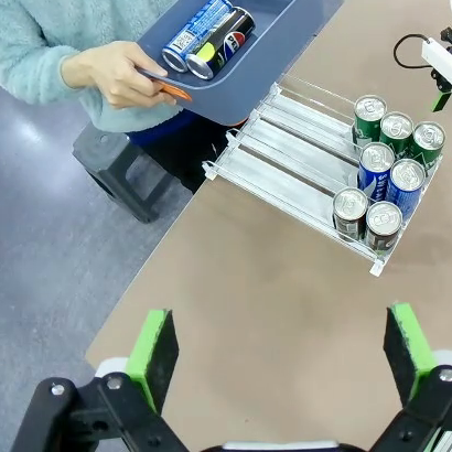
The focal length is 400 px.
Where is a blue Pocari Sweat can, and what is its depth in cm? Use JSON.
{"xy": [376, 157], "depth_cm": 57.5}
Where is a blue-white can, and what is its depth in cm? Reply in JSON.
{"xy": [408, 175], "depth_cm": 55.4}
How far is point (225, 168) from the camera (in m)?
0.765
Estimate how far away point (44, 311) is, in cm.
165.9
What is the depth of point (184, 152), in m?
0.940
